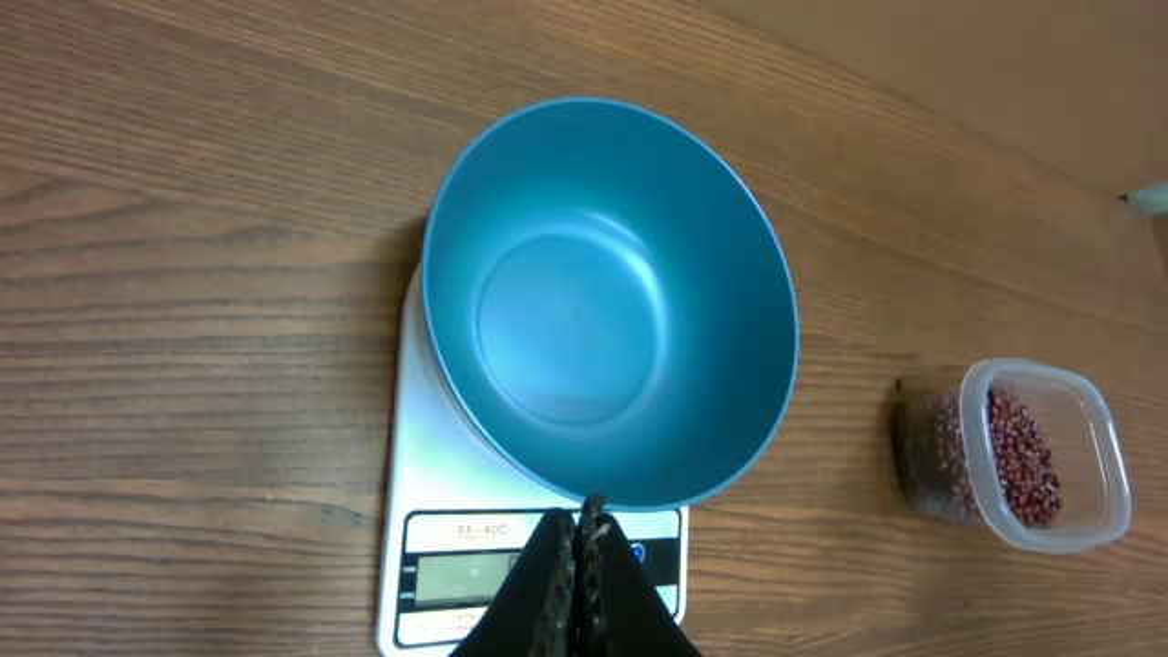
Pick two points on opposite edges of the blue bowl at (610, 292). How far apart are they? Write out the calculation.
Actual size ≈ 16.5 cm
Edges: (520, 110), (699, 499)
Apparent size = √((699 - 520)² + (499 - 110)²) = 428 px
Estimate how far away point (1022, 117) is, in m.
0.579
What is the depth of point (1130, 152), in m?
0.632
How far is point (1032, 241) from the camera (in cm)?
59.3
